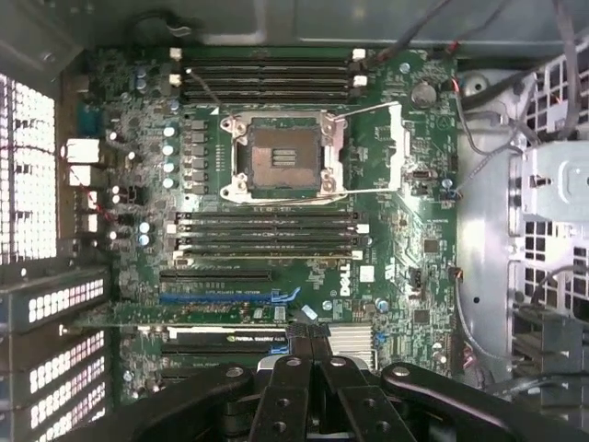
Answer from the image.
Report the point-to-point distance between the green motherboard near column 267, row 207 and the CPU socket near column 277, row 158.
I'd say 4.0cm.
From this vantage point, how far off is the green motherboard?
Somewhere near 29.5cm.
Is the CPU socket near column 277, row 158 small enough across to fit a 20cm opening?
Yes
